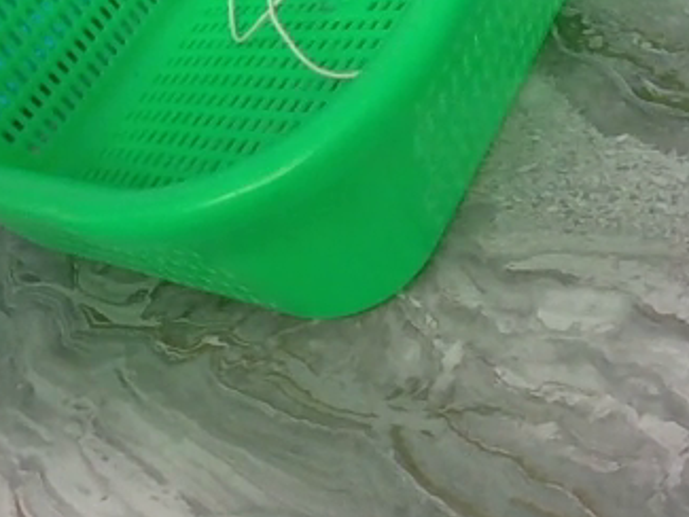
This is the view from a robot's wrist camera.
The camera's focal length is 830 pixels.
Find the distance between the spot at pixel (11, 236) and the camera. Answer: The spot at pixel (11, 236) is at a depth of 36.6 cm.
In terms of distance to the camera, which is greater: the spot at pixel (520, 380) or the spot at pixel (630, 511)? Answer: Measured from the camera, the farther of the spot at pixel (520, 380) and the spot at pixel (630, 511) is the spot at pixel (520, 380).
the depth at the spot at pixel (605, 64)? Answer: The range from the camera to the spot at pixel (605, 64) is 29.1 cm.
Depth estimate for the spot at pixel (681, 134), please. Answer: In this image, the depth of the spot at pixel (681, 134) is roughly 26.0 cm.
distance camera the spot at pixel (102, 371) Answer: The spot at pixel (102, 371) is at a depth of 29.2 cm.
